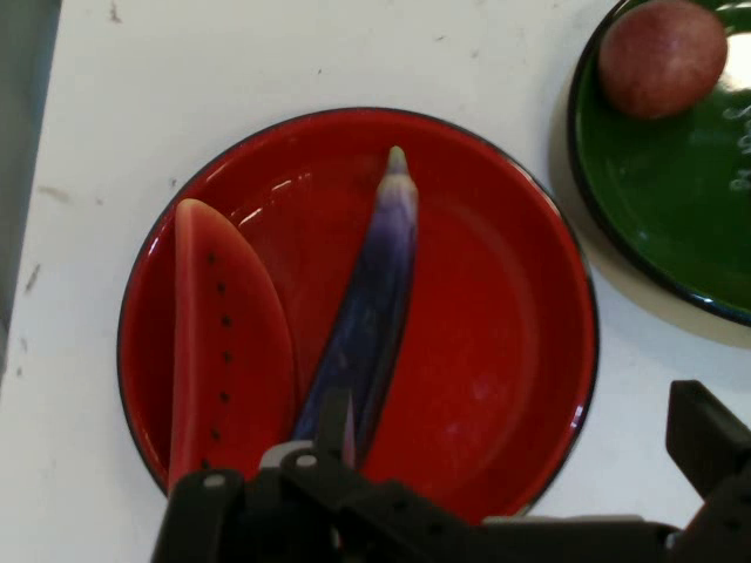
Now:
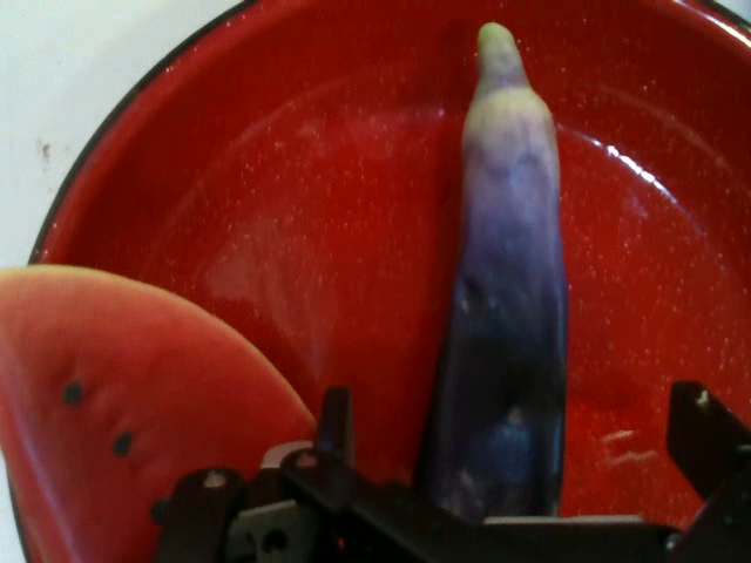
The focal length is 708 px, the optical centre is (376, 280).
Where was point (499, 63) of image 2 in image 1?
[395, 163]
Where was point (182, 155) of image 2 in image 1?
[238, 191]
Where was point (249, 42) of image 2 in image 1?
[280, 140]
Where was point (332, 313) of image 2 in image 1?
[300, 284]
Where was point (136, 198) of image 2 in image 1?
[212, 207]
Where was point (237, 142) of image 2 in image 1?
[268, 190]
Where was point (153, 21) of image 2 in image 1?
[240, 131]
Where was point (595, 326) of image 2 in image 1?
[438, 310]
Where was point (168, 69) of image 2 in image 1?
[239, 147]
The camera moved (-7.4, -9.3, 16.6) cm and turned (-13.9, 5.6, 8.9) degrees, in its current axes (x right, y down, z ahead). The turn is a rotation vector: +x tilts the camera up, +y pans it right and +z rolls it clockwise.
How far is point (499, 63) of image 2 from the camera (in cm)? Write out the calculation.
In image 1: (395, 163)
Lens distortion: small
Without the rotation = (395, 163) rotated by (13.9, -5.6, -8.9) degrees = (291, -21)
Parallax in x = 291 - 499 = -208 px
Pixels from centre = 291 - 376 = -85 px
Depth = (focal length * move right - pixels from centre * move ahead) / parallax = (708 * (-7.4) - (-85) * 16.6) / (-208) = (-5239.2 - (-1411)) / (-208) = -3828.2 / (-208) = 18.4 cm
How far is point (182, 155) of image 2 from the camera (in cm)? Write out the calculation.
In image 1: (238, 191)
Lens distortion: small
Without the rotation = (238, 191) rotated by (13.9, -5.6, -8.9) degrees = (126, 34)
Parallax in y = 34 - 155 = -121 px
Pixels from centre = 34 - 280 = -246 px
Depth = (focal length * move down - pixels from centre * move ahead) / parallax = (708 * (-9.3) - (-246) * 16.6) / (-121) = (-6584.4 - (-4083.6)) / (-121) = -2500.8 / (-121) = 20.7 cm
